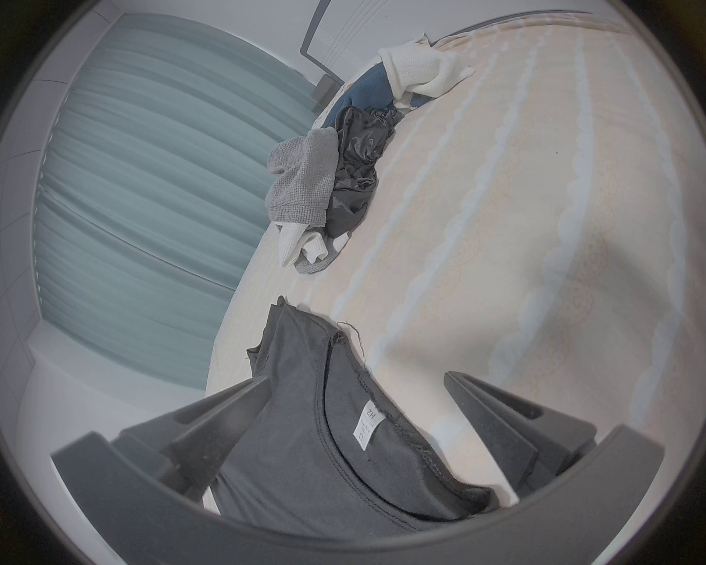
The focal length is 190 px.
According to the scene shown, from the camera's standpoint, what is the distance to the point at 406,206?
0.19 metres

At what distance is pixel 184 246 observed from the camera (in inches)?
45.30

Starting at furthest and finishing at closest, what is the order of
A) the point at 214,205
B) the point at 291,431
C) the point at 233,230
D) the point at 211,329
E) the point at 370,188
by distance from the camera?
1. the point at 211,329
2. the point at 233,230
3. the point at 214,205
4. the point at 370,188
5. the point at 291,431

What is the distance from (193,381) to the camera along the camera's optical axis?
1.73 m

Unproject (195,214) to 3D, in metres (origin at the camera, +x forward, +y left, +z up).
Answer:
(1.094, 1.131, 0.497)

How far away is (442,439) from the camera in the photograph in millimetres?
85

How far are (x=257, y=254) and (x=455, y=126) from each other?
3.330ft

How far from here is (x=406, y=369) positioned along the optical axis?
4.83 inches

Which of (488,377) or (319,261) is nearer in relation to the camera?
(488,377)

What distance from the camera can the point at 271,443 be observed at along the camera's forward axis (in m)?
0.19

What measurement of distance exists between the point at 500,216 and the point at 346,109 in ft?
1.05

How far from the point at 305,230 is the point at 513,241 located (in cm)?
22.4

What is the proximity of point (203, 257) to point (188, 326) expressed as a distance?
0.75 metres

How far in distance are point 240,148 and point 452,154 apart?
4.769ft

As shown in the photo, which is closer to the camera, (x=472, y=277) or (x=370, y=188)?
(x=472, y=277)

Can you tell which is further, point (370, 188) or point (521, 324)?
point (370, 188)

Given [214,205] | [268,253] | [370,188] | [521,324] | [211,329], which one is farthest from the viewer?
[211,329]

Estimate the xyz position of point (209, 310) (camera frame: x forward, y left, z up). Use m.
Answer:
(1.468, 1.287, -0.246)

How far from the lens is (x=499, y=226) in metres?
0.11

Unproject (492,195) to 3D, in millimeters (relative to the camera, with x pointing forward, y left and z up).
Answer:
(116, -106, 66)

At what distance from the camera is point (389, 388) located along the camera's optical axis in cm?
12.5

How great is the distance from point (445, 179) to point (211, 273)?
171.3cm

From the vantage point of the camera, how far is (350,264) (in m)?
0.22
